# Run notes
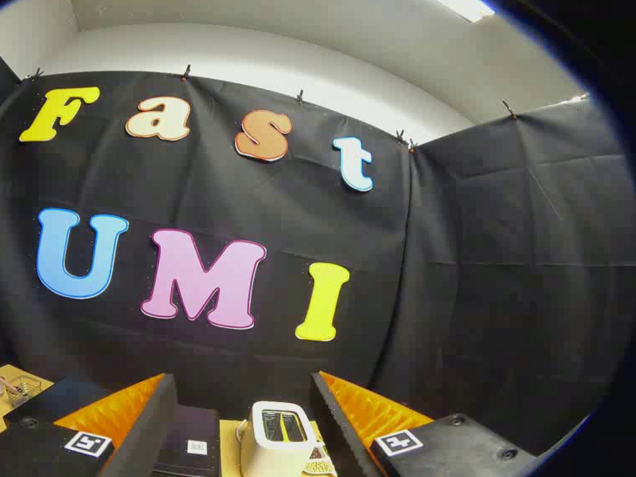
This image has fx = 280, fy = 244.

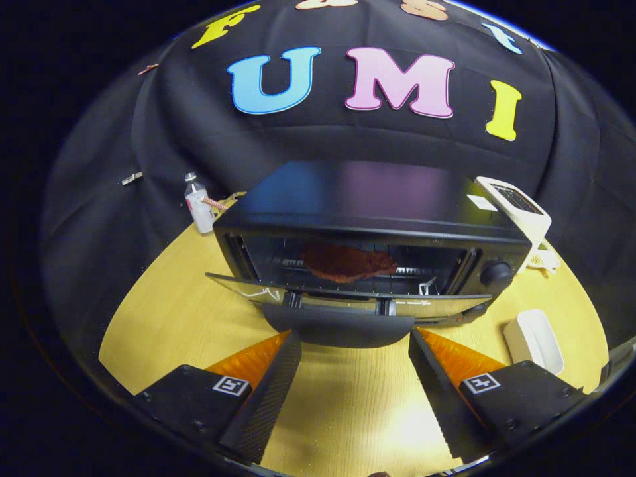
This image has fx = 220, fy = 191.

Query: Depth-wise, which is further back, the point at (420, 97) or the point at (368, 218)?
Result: the point at (420, 97)
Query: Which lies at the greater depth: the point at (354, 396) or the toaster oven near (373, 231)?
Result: the point at (354, 396)
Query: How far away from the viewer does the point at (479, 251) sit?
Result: about 14.6 centimeters
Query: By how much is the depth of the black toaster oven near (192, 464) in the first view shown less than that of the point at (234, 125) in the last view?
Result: 44.0 centimeters
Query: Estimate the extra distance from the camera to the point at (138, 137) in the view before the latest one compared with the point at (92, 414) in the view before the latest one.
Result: about 70.5 centimeters
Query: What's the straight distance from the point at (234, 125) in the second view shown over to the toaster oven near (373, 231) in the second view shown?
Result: about 77.7 centimeters
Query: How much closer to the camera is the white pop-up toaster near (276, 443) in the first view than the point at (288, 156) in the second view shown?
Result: 37.8 centimeters
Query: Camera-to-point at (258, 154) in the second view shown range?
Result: about 73.0 centimeters
